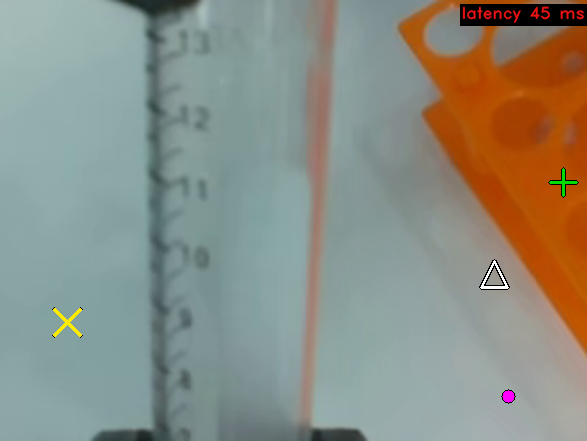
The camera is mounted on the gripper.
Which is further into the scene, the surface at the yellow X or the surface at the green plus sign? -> the surface at the yellow X
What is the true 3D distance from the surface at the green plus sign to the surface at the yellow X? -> roughly 176 millimetres
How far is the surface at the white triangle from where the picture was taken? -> roughly 351 millimetres
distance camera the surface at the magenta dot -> roughly 334 millimetres
